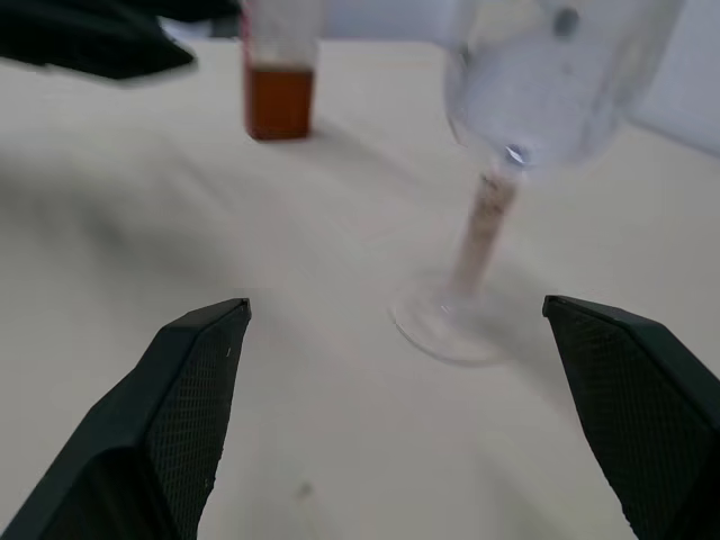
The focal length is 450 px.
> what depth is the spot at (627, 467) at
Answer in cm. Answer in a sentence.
The distance from the camera to the spot at (627, 467) is 7.2 centimetres.
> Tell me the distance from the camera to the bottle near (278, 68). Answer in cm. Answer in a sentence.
The depth of the bottle near (278, 68) is 36.1 centimetres.
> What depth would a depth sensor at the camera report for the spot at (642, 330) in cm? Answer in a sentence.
From where the picture was taken, the spot at (642, 330) is about 7.4 centimetres away.
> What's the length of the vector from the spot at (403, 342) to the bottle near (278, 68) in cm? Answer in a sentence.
The straight-line distance between the spot at (403, 342) and the bottle near (278, 68) is 26.1 centimetres.
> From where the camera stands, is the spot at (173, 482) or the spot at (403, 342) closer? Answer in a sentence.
Between the spot at (173, 482) and the spot at (403, 342), the lens is nearest to the spot at (173, 482).
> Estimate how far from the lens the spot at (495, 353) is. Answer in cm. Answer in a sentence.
Looking through the camera, the spot at (495, 353) is about 21.8 centimetres away.
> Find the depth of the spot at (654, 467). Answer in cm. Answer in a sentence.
Looking through the camera, the spot at (654, 467) is about 6.6 centimetres away.
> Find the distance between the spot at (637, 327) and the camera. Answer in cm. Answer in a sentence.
From the viewpoint of this photo, the spot at (637, 327) is 7.5 centimetres away.
